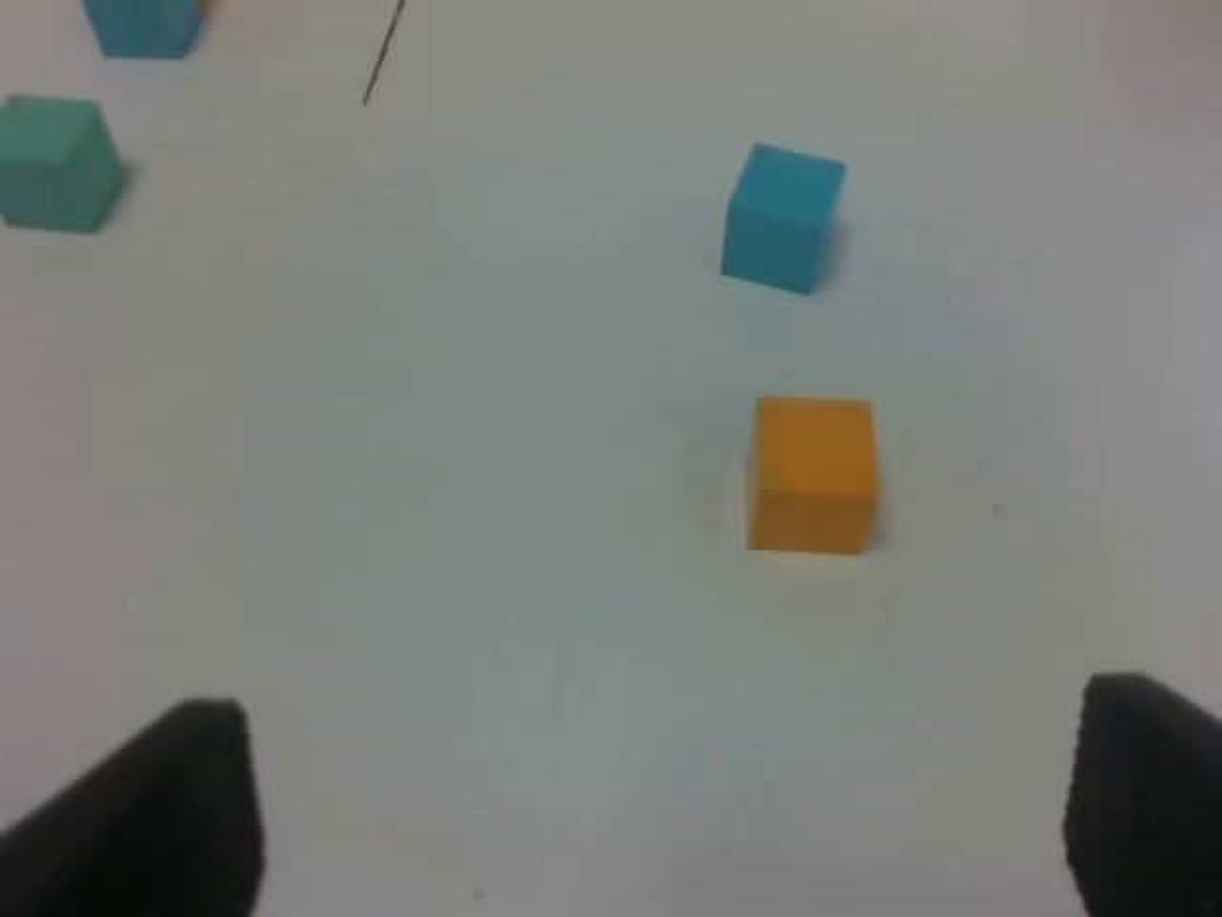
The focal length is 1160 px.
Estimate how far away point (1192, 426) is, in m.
0.458
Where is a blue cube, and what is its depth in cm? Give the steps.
Position in the image: (783, 205)
Opposite edges: (765, 283), (796, 153)
Apparent span = √((796 - 765)² + (283 - 153)²) = 134 px
True span ≈ 5.5 cm
Depth = focal length × true span / apparent span = 1160 × 5.5 / 134 = 47.6 cm
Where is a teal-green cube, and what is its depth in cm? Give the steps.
Position in the image: (62, 170)
Opposite edges: (62, 100), (62, 230)
Apparent span = 230 - 100 = 130 px
True span ≈ 5.5 cm
Depth = focal length × true span / apparent span = 1160 × 5.5 / 130 = 49.1 cm
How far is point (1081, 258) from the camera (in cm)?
51.5
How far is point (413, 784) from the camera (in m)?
0.365
